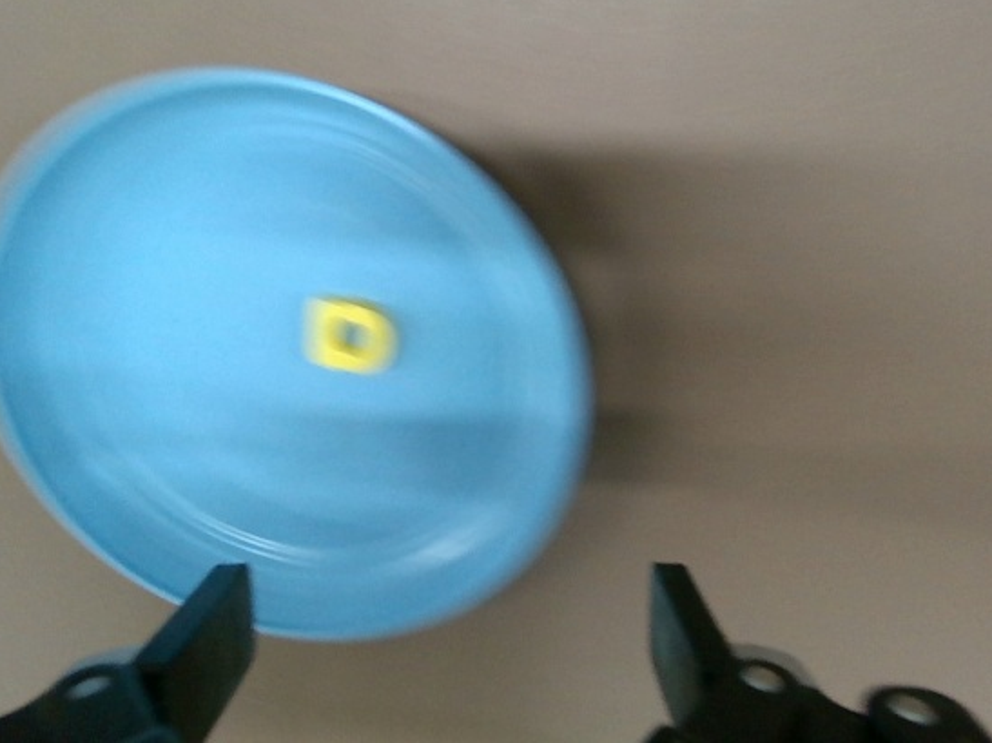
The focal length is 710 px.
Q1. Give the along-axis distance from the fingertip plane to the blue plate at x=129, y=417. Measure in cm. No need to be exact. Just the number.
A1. 9

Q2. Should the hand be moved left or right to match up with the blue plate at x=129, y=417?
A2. left

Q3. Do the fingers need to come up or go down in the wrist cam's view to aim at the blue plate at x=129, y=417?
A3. up

